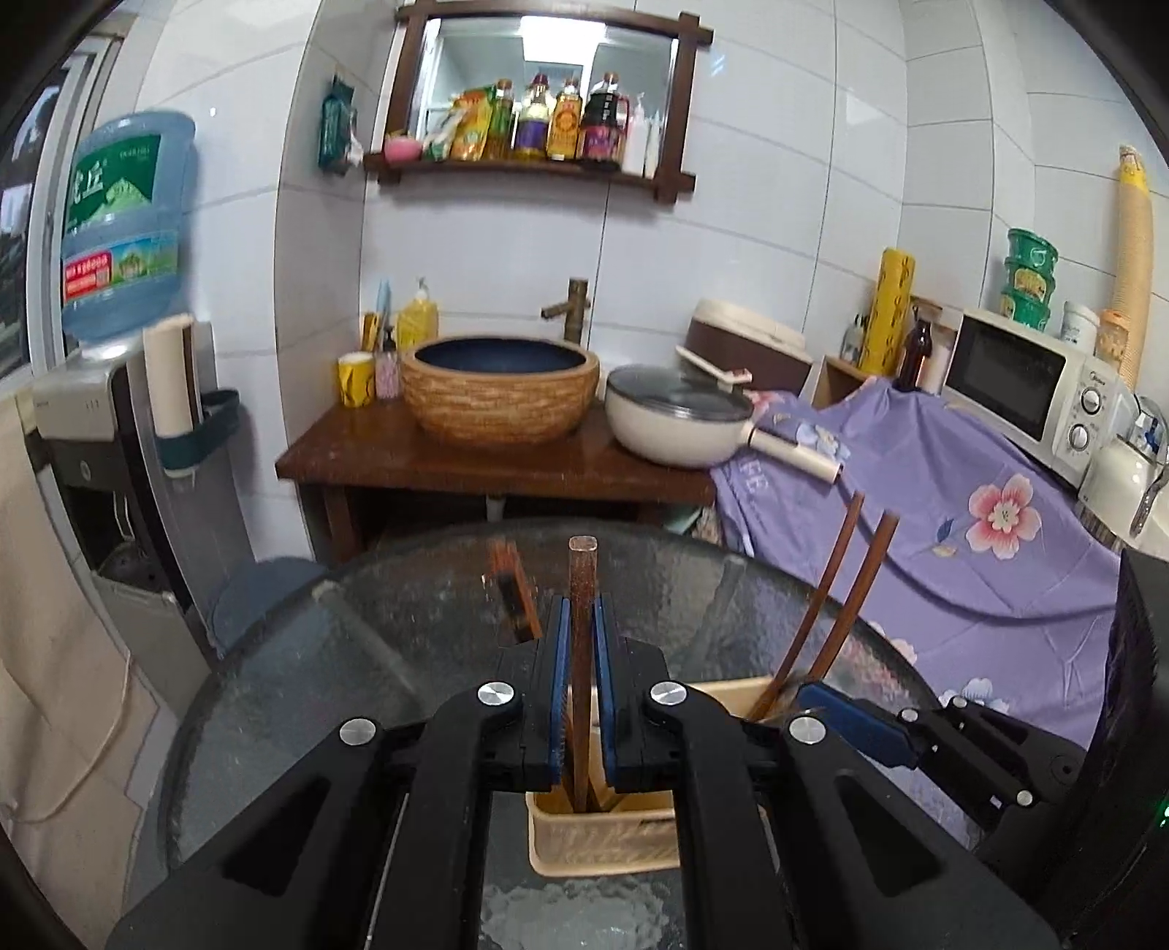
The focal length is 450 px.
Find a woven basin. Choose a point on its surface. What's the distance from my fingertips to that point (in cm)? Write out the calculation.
Where the fingertips would meet: pixel (583, 608), depth ≈ 13.1 cm
Woven basin: pixel (473, 390), depth ≈ 67.7 cm
Forward = object depth − fingertip depth = 67.7 − 13.1 = 54.6 cm
Right of the fingertips ≈ -17.4 cm
Down from the fingertips ≈ -19.3 cm
Distance = √(forward² + right² + down²) = √(54.6² + (-17.4)² + (-19.3)²) = 60.5 cm
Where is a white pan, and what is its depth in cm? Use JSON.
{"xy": [667, 417], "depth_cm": 71.9}
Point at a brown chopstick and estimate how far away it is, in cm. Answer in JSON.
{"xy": [773, 690], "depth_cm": 21.3}
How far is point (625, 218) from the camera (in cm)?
92.9
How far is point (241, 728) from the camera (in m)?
0.264
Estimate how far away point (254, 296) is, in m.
0.567
